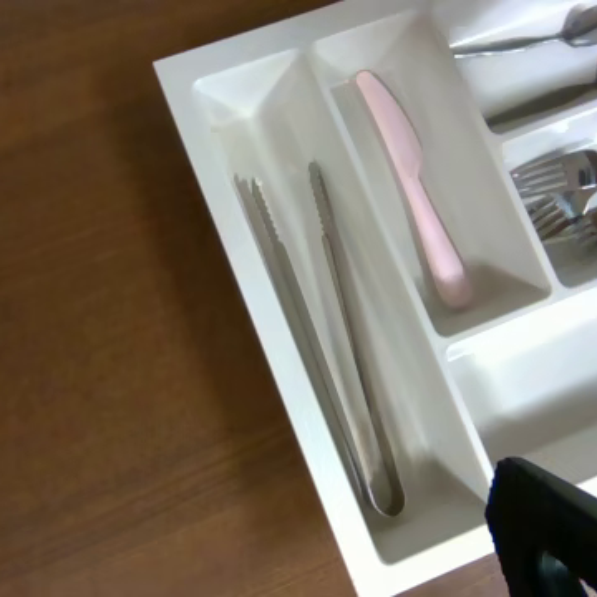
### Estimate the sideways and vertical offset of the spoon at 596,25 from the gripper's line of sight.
Adjust 10.1 inches to the right and 3.2 inches up.

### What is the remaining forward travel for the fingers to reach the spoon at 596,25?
14.2 inches in the pointing direction.

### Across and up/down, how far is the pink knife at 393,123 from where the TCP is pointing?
I'd say 4.2 inches to the right and 0.7 inches up.

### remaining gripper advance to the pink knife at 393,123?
Something like 12.5 inches.

